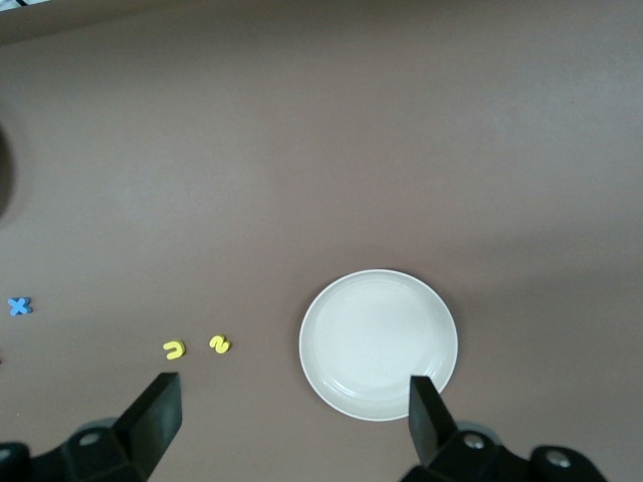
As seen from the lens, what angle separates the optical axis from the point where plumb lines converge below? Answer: 7°.
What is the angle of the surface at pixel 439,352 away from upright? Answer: 63°.
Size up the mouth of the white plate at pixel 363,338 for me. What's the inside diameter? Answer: 18.7cm.
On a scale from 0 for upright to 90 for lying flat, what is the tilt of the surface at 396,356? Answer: 88°.
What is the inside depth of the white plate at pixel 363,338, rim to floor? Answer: 1.5cm.
